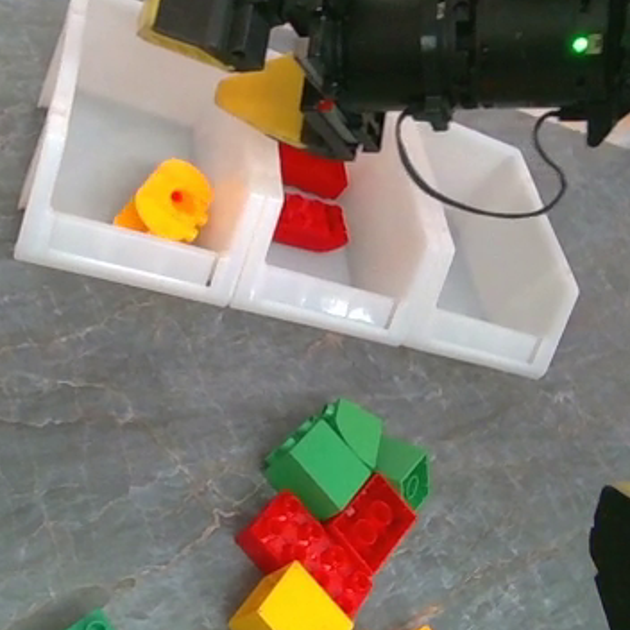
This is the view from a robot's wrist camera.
[request] Which way should the gripper drift, left or right, to steer clear of the containers at (133, 265)?
Options: right | left
[reply] right
[request] If a pan meant to centre the containers at (133, 265) went the wrong way, which edge of the view would the containers at (133, 265) drift toward, right or left?
Options: right | left
[reply] left
